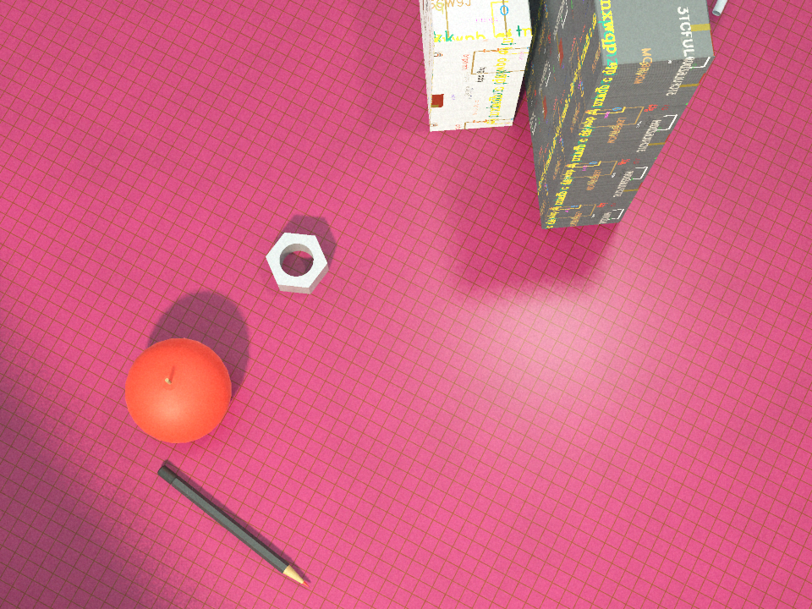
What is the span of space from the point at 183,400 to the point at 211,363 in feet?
0.109

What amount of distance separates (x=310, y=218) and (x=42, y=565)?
1.014 feet

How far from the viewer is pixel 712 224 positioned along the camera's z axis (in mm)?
945

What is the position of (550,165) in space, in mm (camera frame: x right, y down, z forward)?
(98, -94, 871)

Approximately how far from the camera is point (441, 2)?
0.810m

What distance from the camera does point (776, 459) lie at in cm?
90.7

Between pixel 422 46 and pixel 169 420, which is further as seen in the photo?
pixel 422 46

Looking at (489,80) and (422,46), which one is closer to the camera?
(489,80)

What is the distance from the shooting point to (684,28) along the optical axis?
0.656 meters

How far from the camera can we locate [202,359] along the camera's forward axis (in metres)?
0.864

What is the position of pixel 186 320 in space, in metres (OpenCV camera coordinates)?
(-0.159, 0.012, 0.928)

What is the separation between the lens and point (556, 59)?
31.54 inches

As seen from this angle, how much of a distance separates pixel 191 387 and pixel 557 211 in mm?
281

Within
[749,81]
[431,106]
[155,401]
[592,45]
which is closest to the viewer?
[592,45]

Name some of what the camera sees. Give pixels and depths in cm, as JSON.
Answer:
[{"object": "pencil", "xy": [228, 523], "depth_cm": 88.9}]

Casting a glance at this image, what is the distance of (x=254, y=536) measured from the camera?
889 millimetres

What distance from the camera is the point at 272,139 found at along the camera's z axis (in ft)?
3.146

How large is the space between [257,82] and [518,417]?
12.54 inches
